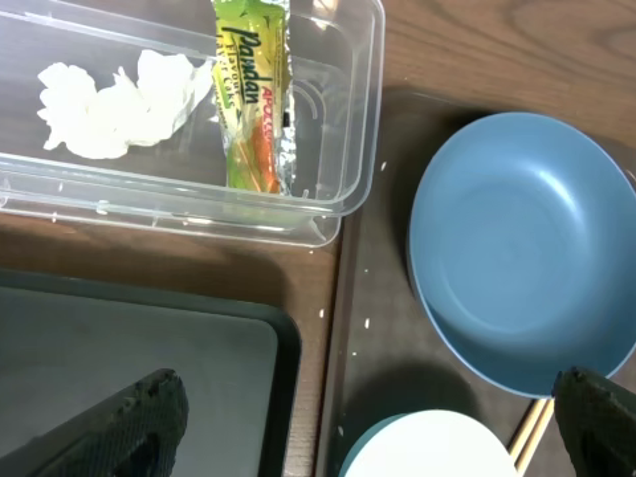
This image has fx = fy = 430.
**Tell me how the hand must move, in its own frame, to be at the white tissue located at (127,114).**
14.2 centimetres left; 2.7 centimetres up; 18.8 centimetres forward

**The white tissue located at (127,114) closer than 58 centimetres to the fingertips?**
yes

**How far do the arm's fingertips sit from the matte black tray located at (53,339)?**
around 23.9 centimetres

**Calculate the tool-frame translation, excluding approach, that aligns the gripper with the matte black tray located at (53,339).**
18.3 centimetres left; 9.0 centimetres down

